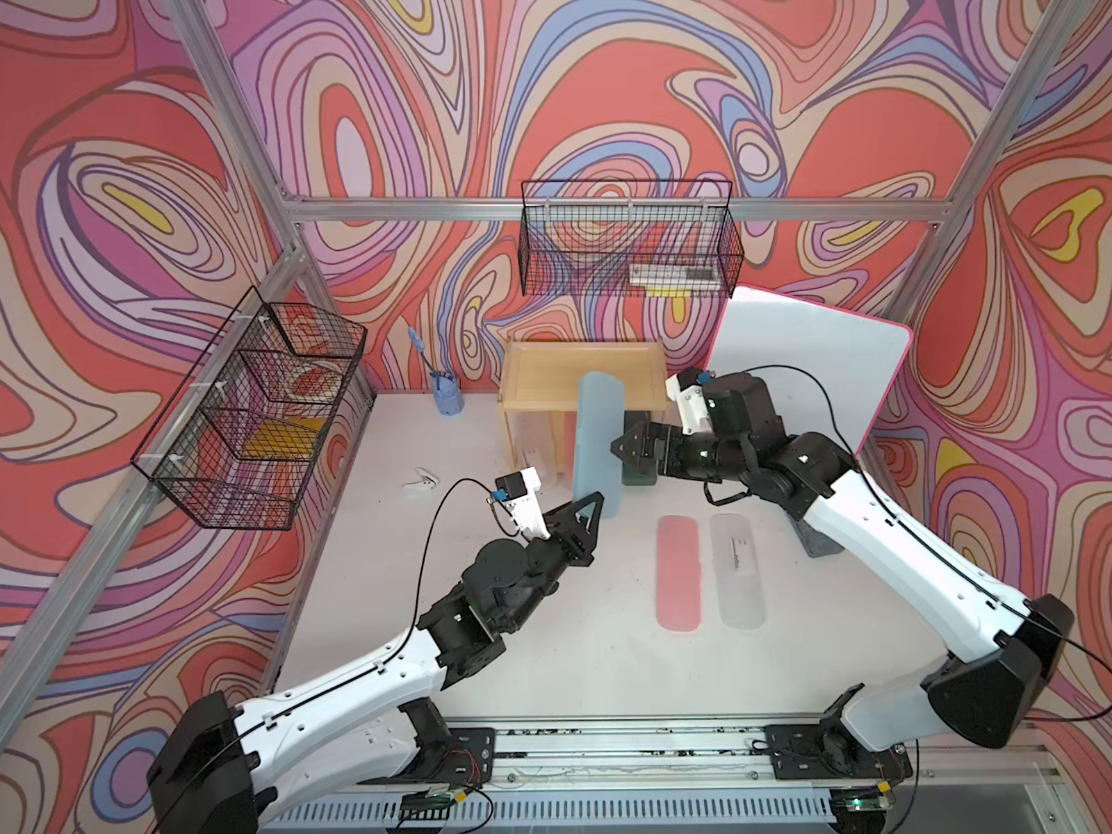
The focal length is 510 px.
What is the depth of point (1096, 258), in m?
0.669
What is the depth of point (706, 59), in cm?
78.1
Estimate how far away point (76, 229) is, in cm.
55.7
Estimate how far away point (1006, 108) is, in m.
0.787
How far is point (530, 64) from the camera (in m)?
0.778
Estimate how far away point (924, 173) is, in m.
0.894
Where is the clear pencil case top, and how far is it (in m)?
(739, 582), 0.924 m
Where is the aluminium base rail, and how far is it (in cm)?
(448, 774), 72.8 cm
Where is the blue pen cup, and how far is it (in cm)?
(448, 389), 113.0 cm
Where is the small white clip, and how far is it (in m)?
(423, 487), 1.041 m
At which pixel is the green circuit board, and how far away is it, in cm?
(434, 802), 71.4 cm
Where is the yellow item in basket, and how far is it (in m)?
(287, 440), 0.732 m
